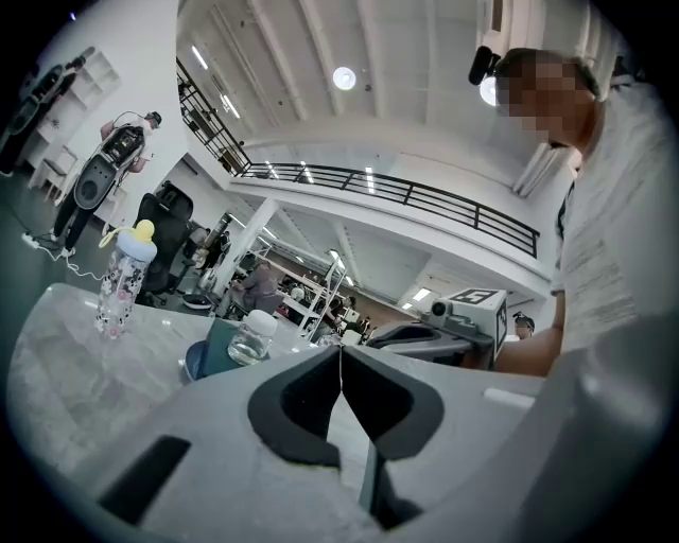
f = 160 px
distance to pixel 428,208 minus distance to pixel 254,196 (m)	-0.98
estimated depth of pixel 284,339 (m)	0.85
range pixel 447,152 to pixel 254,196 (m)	4.65
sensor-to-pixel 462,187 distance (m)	2.48
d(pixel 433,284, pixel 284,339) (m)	3.78
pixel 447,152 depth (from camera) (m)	2.71
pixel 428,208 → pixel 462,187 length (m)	1.00
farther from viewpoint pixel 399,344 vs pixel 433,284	pixel 433,284
